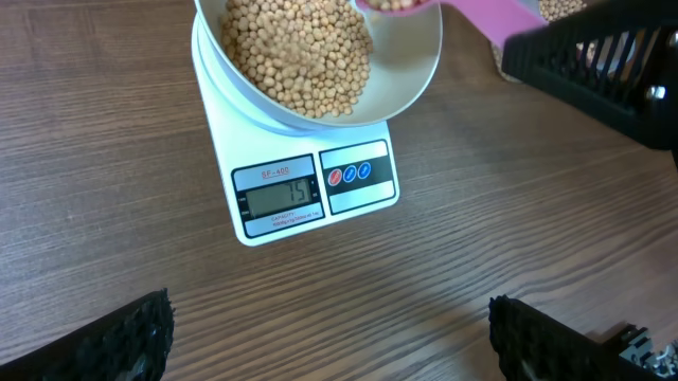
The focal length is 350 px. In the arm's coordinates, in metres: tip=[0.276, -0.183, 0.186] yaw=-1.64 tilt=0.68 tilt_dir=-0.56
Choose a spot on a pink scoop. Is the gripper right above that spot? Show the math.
Pink scoop: pixel (502, 17)
Spot straight below the gripper: (249, 261)
Error right in the image ≈ 0.092 m
Error up in the image ≈ 0.127 m
Image right, in the arm's axes = (cos(yaw), sin(yaw)) = (cos(-1.64), sin(-1.64)) = (-0.069, -0.998)
Image up, in the arm's axes = (-sin(yaw), cos(yaw)) = (0.998, -0.069)
Move = error right × image right + error up × image up = 0.092 × (-0.069, -0.998) + 0.127 × (0.998, -0.069) = (0.120, -0.101) m
Goal = tip + move = (0.276, -0.183) + (0.120, -0.101) = (0.396, -0.284) m
Length of the move = √(0.120² + (-0.101)²) = 0.157 m
Lined up (within 0.02 m)? 0.157 ≥ 0.02, so no
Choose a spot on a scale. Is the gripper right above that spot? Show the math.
Scale: pixel (307, 178)
Spot straight below the gripper: (249, 261)
Error right in the image ≈ 0.041 m
Error up in the image ≈ 0.069 m
Image right, in the arm's axes = (cos(yaw), sin(yaw)) = (cos(-1.64), sin(-1.64)) = (-0.069, -0.998)
Image up, in the arm's axes = (-sin(yaw), cos(yaw)) = (0.998, -0.069)
Move = error right × image right + error up × image up = 0.041 × (-0.069, -0.998) + 0.069 × (0.998, -0.069) = (0.066, -0.046) m
Goal = tip + move = (0.276, -0.183) + (0.066, -0.046) = (0.342, -0.229) m
Length of the move = √(0.066² + (-0.046)²) = 0.080 m
Lined up (within 0.02 m)? 0.080 ≥ 0.02, so no
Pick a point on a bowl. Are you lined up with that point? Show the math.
Bowl: pixel (406, 36)
Spot straight below the gripper: (249, 261)
Error right in the image ≈ 0.103 m
Error up in the image ≈ 0.179 m
Image right, in the arm's axes = (cos(yaw), sin(yaw)) = (cos(-1.64), sin(-1.64)) = (-0.069, -0.998)
Image up, in the arm's axes = (-sin(yaw), cos(yaw)) = (0.998, -0.069)
Move = error right × image right + error up × image up = 0.103 × (-0.069, -0.998) + 0.179 × (0.998, -0.069) = (0.172, -0.115) m
Goal = tip + move = (0.276, -0.183) + (0.172, -0.115) = (0.448, -0.298) m
Length of the move = √(0.172² + (-0.115)²) = 0.207 m
Lined up (within 0.02 m)? 0.207 ≥ 0.02, so no
